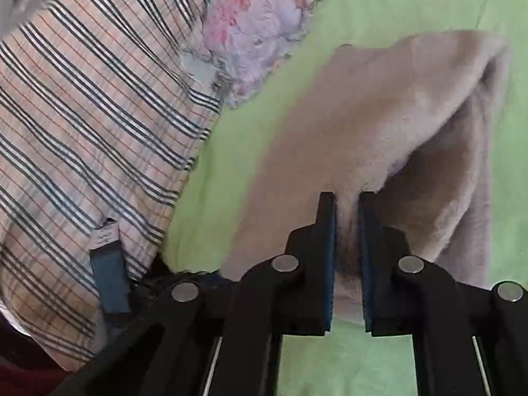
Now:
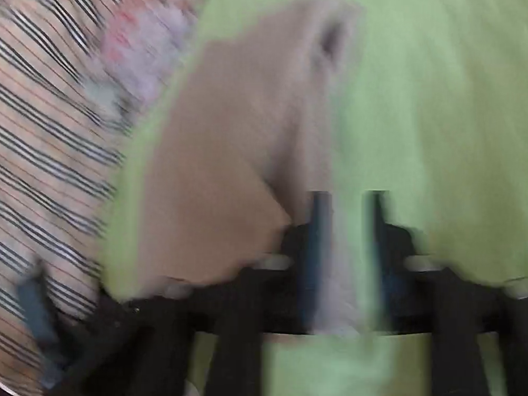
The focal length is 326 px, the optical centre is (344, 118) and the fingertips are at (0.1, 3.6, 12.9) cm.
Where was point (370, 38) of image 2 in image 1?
[518, 77]
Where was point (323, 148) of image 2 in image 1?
[483, 175]
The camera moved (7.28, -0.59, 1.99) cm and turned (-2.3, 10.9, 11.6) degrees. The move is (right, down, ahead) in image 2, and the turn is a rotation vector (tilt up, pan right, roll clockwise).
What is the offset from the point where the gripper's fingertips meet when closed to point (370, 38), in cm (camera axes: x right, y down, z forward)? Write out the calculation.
Match in image 1: (518, 77)
Lens distortion: too large to triangulate
Depth ≈ 26.6 cm
Right of the camera ≈ 2.2 cm
Down from the camera ≈ -6.7 cm
Offset = (right, down, depth) - fingertips = (2.2, -6.7, 26.6) - (0.1, 3.6, 12.9) = (2.1, -10.3, 13.7) cm
Between the fingers? no
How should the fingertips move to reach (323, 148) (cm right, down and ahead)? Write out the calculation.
Match in image 1: (483, 175)
Lens distortion: too large to triangulate
Depth ≈ 20.2 cm
Right of the camera = (x - centre x) · depth / focal length = (323 - 344) · 20.2 / 326 = -1.3 cm
Down from the camera = (y - centre y) · depth / focal length = (148 - 118) · 20.2 / 326 = 1.9 cm
Offset = (right, down, depth) - fingertips = (-1.3, 1.9, 20.2) - (0.1, 3.6, 12.9) = (-1.4, -1.7, 7.3) cm
Between the fingers? no
